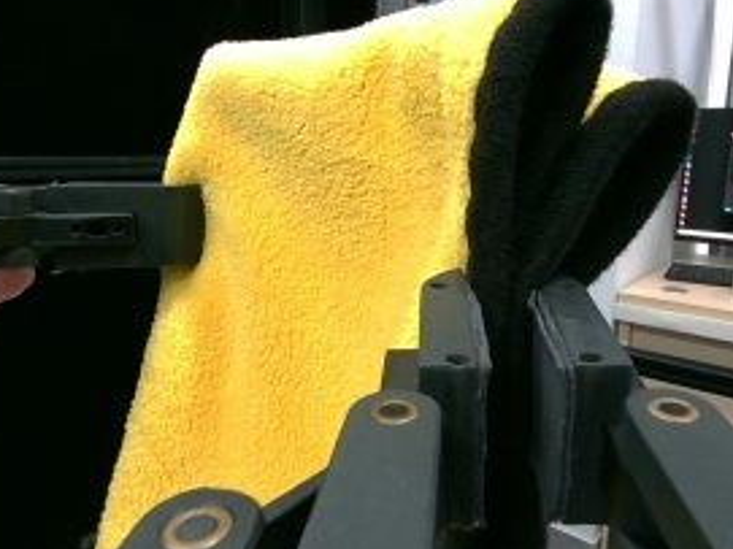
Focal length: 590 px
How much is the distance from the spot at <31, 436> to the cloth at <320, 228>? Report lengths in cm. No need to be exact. about 156 centimetres
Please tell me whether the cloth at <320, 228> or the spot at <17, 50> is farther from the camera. the spot at <17, 50>
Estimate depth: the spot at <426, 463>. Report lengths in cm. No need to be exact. about 6 centimetres
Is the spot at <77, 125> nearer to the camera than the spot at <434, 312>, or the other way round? the spot at <434, 312>
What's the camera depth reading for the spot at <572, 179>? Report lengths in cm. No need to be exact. about 9 centimetres
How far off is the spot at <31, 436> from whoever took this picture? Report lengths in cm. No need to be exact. about 146 centimetres
